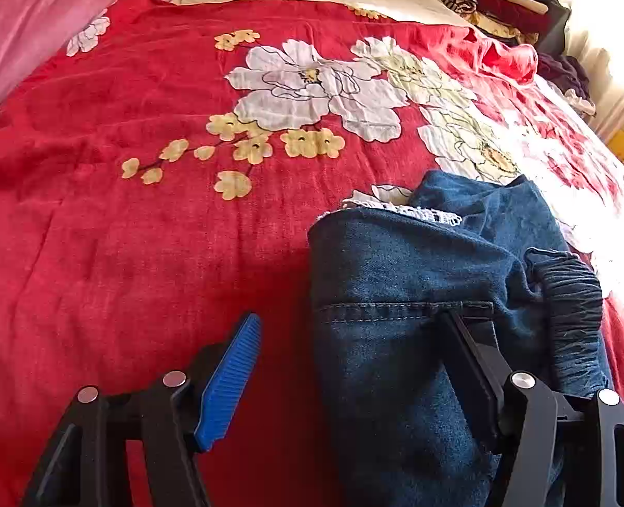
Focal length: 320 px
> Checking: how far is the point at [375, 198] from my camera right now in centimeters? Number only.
19.5
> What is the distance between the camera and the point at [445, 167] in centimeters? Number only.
22.5
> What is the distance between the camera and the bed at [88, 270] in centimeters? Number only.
14.3
